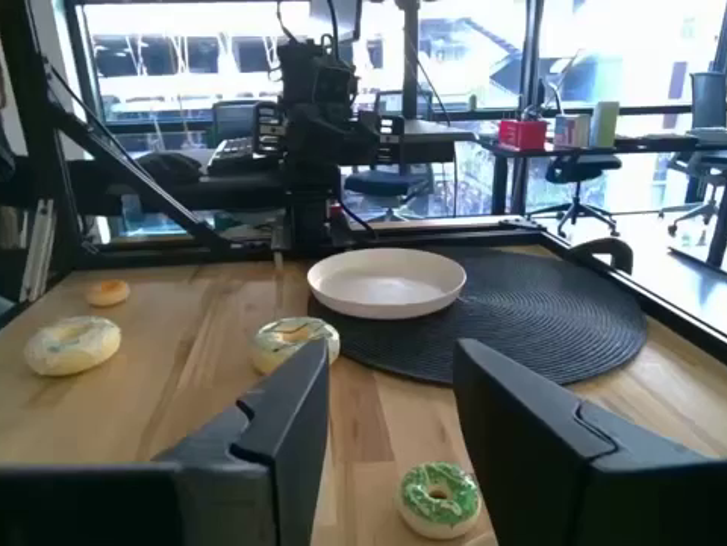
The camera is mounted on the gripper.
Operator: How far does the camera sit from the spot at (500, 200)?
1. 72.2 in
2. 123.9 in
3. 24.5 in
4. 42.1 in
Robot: 2
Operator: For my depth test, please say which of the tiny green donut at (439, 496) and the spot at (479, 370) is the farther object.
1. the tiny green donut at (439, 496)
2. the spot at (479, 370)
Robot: 1
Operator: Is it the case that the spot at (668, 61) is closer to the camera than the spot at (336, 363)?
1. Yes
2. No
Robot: 2
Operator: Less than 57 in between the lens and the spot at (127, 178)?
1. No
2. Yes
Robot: 2
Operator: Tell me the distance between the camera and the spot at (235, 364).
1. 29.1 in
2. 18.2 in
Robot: 2
